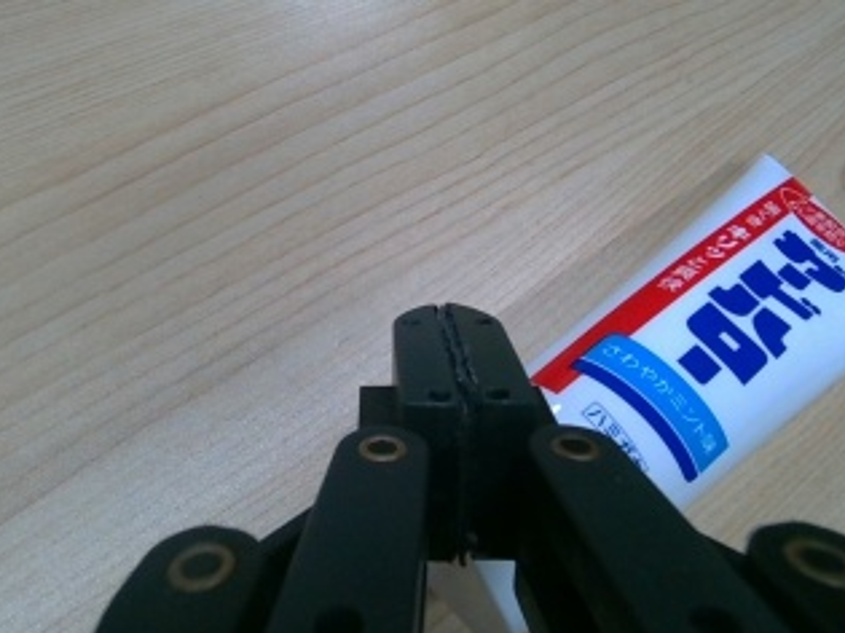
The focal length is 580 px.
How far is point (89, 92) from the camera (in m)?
0.170
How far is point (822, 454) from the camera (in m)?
0.144
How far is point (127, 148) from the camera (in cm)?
16.3
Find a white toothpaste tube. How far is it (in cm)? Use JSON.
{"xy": [765, 301], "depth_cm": 13.2}
